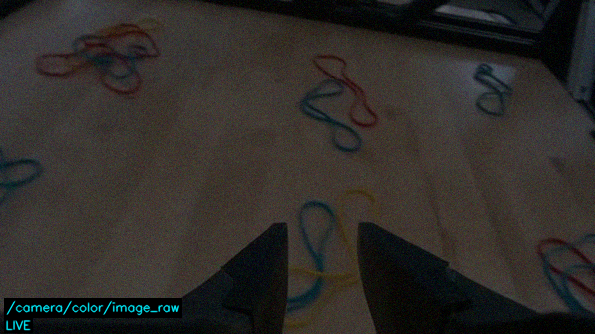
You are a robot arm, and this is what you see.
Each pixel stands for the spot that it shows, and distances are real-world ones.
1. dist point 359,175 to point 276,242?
Around 23.3 cm
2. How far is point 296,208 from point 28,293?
Around 17.7 cm
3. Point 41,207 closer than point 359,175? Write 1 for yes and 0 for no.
1
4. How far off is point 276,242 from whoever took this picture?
Around 8.9 cm
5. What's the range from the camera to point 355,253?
Around 25.4 cm
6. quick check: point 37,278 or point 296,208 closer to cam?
Point 37,278
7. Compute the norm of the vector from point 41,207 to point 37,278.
Around 5.8 cm
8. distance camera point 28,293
Around 19.8 cm
